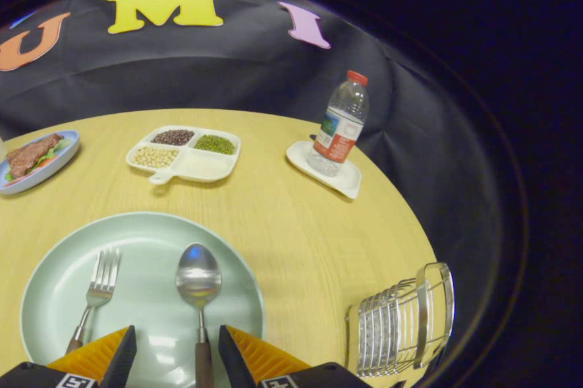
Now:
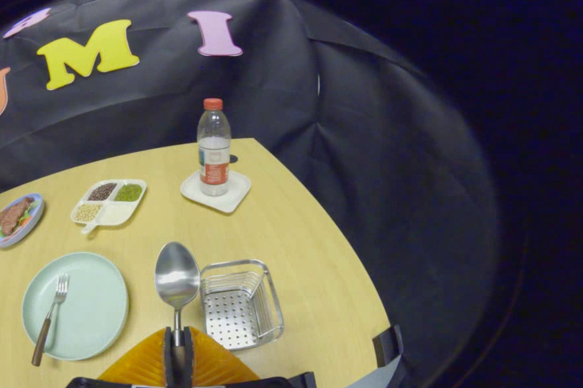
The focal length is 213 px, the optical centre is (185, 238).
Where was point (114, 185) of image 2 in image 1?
[190, 133]
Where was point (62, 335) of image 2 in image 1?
hidden
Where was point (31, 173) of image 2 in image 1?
[63, 118]
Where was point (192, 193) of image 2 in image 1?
[302, 165]
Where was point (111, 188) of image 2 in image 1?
[187, 135]
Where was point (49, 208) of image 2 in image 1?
[86, 149]
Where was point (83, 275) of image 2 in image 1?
[152, 256]
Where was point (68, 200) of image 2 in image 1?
[118, 141]
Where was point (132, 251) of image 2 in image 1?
[238, 225]
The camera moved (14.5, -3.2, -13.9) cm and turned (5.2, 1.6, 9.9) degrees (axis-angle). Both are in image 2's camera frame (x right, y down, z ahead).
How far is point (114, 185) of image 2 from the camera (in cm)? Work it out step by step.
In image 1: (190, 133)
Lens distortion: too large to triangulate
Depth ≈ 49.7 cm
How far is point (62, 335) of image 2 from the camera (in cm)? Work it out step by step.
In image 1: hidden, so can't triangulate
Depth ≈ 25.6 cm
